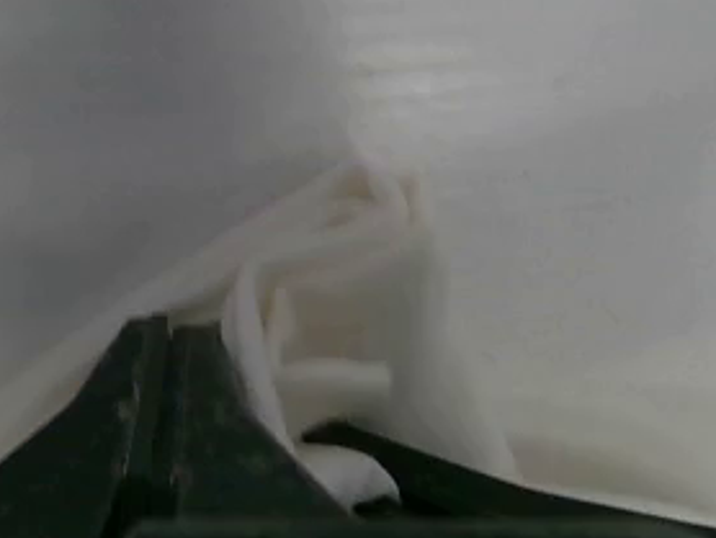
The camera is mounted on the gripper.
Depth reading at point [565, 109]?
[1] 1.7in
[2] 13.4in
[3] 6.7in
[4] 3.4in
3
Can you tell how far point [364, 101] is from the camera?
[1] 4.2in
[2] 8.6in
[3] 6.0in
3
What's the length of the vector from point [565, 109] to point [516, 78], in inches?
0.5in.
